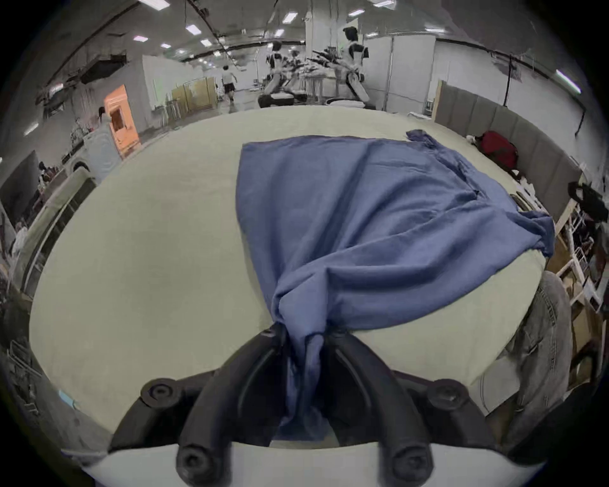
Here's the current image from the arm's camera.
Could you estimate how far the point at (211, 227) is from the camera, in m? roughly 0.185 m
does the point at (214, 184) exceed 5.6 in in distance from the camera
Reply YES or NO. YES
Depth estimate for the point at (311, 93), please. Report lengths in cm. roughly 348.6 cm
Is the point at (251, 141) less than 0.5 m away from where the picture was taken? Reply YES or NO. YES
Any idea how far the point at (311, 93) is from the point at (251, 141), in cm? roughly 471.7 cm
